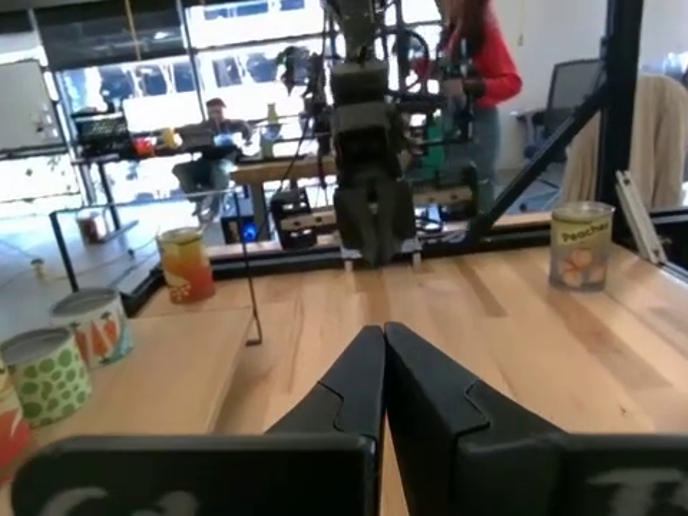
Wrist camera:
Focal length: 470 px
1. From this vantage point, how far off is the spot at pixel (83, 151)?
344.4 centimetres
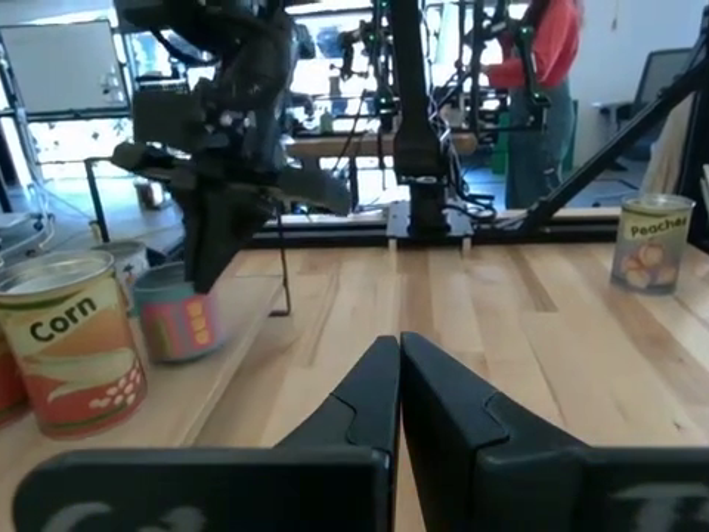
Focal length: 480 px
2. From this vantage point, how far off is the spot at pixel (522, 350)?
43.6 centimetres
